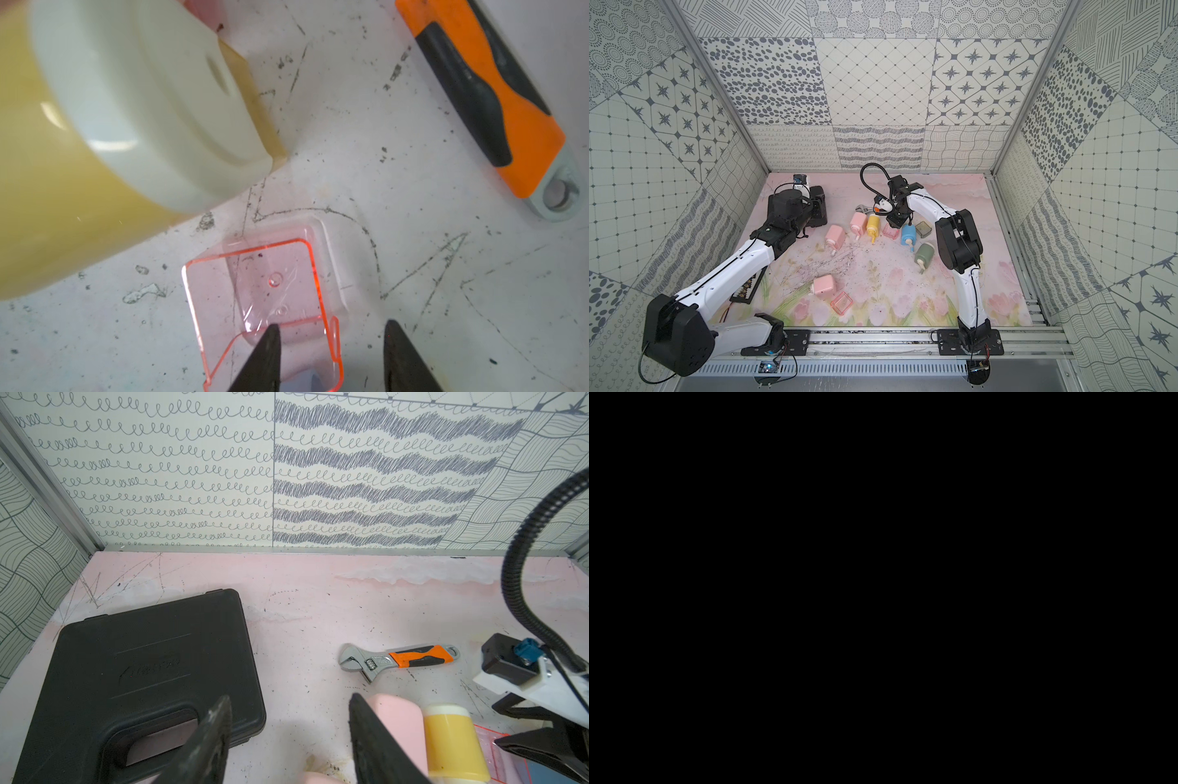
Work out how far the gripper fingertips are from the yellow pencil sharpener at x=5, y=177. 9.0 cm.
